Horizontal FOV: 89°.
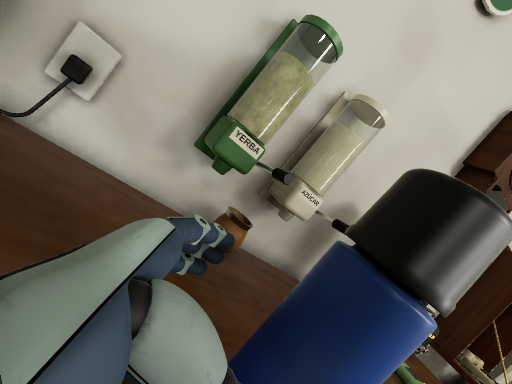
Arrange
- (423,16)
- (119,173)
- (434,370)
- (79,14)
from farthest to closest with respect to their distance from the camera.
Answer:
(434,370) > (423,16) > (119,173) > (79,14)

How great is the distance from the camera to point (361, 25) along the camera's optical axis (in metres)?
0.571

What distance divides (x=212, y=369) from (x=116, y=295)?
3.6cm

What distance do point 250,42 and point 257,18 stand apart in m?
0.043

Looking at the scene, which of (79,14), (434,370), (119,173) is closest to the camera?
(79,14)

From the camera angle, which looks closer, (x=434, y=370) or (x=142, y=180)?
(x=142, y=180)

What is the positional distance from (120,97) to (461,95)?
903mm

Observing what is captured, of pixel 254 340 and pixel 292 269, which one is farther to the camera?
pixel 292 269

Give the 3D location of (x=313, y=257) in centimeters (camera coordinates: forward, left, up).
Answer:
(81.3, -18.0, -20.5)

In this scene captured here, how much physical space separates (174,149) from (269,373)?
0.462 m

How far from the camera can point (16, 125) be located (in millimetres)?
408

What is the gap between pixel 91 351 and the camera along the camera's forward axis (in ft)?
0.174

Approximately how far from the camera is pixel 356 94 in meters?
0.577

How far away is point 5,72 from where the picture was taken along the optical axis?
402mm

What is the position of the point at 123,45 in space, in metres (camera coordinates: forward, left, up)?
(0.439, 0.224, 0.248)

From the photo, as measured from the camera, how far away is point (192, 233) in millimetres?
138

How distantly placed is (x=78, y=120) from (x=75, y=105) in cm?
2.5

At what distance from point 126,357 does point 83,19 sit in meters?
0.525

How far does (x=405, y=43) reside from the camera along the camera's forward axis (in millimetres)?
627

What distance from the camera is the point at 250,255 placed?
67.9cm

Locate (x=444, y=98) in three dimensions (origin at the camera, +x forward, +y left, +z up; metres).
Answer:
(0.742, -0.539, 0.267)

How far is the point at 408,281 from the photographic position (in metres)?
0.140
